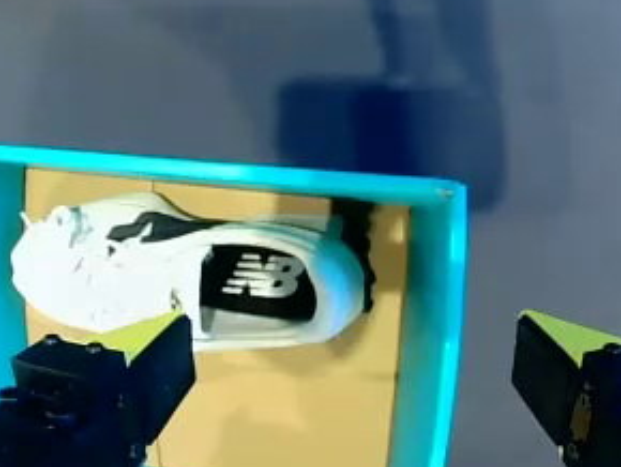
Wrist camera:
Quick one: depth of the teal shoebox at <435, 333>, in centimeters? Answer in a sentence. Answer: Measured from the camera, the teal shoebox at <435, 333> is 24.2 centimeters away.
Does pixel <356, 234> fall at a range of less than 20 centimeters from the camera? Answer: no
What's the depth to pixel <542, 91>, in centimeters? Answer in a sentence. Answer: The range from the camera to pixel <542, 91> is 33.9 centimeters.
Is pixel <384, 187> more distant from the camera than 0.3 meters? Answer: no
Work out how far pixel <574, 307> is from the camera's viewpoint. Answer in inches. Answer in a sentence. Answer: The distance from the camera to pixel <574, 307> is 13.9 inches.
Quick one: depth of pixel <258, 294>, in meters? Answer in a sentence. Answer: Relative to the camera, pixel <258, 294> sits at a depth of 0.323 meters.
